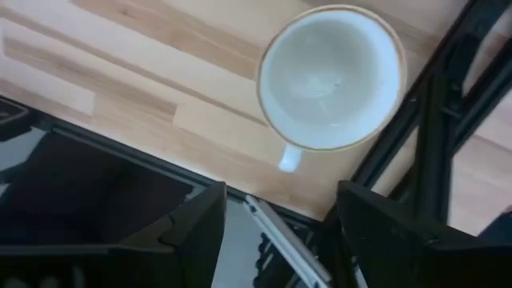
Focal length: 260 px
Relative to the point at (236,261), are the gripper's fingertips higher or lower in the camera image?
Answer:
higher
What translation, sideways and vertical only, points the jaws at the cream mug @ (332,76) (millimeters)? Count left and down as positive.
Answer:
(-69, -28)
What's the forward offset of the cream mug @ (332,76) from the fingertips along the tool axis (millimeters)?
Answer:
187
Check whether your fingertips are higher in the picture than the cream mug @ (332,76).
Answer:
no
